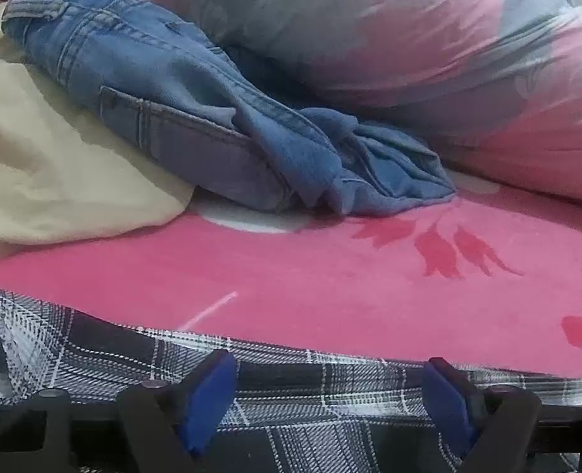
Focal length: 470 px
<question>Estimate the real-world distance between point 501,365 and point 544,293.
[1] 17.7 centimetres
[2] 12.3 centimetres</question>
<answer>[2]</answer>
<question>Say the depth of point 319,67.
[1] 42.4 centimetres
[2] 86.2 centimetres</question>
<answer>[1]</answer>
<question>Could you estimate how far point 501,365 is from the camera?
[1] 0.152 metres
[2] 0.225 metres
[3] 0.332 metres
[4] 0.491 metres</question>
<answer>[2]</answer>
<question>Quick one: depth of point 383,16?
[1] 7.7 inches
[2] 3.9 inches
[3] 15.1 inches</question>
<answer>[3]</answer>
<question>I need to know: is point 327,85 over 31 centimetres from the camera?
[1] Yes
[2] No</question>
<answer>[1]</answer>
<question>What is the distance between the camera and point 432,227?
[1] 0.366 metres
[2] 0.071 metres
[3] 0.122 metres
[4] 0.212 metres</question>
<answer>[1]</answer>
